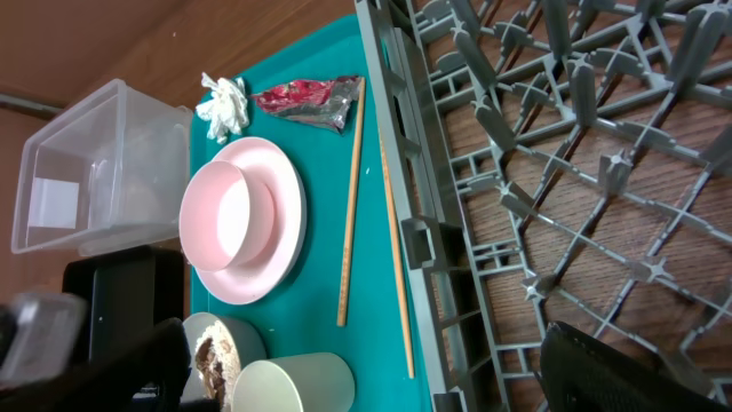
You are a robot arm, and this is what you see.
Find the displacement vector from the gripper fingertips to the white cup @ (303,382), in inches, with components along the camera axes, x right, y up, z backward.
(-1.7, -3.9, -7.1)
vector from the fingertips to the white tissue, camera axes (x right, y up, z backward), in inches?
(-6.6, 5.8, -13.7)
